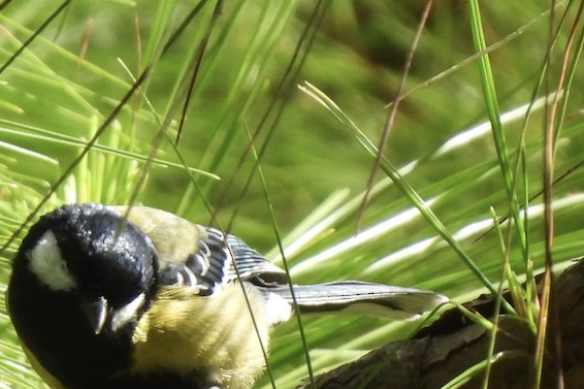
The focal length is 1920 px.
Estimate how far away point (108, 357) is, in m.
0.45
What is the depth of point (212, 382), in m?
0.47
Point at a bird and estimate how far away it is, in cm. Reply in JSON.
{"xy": [162, 311], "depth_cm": 47.3}
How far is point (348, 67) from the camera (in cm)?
66.0
